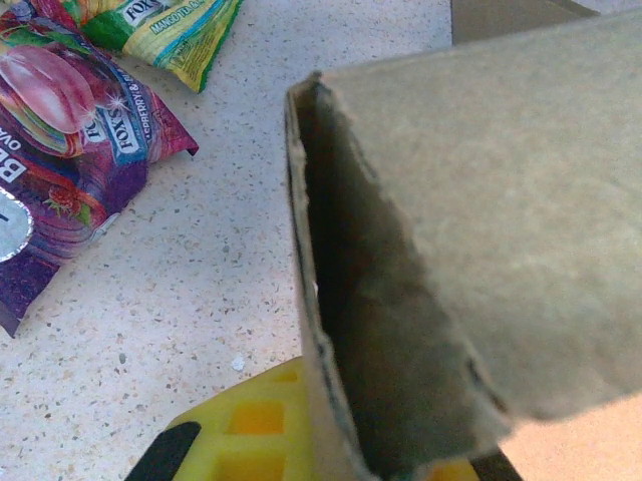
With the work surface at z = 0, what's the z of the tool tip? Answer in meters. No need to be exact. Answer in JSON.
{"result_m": 0.16}
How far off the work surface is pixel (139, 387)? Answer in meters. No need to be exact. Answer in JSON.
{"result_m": 0.00}
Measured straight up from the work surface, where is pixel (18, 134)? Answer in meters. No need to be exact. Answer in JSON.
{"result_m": 0.04}
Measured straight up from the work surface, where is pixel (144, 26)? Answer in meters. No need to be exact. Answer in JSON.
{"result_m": 0.03}
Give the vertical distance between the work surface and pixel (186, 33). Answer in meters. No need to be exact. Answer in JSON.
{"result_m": 0.03}
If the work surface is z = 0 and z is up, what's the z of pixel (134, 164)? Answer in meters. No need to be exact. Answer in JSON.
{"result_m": 0.02}
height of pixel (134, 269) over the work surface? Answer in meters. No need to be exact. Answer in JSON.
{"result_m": 0.00}
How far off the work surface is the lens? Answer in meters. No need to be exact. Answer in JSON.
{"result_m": 0.25}
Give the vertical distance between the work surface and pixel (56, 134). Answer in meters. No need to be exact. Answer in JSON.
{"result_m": 0.03}
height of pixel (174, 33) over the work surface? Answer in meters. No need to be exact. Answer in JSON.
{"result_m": 0.03}
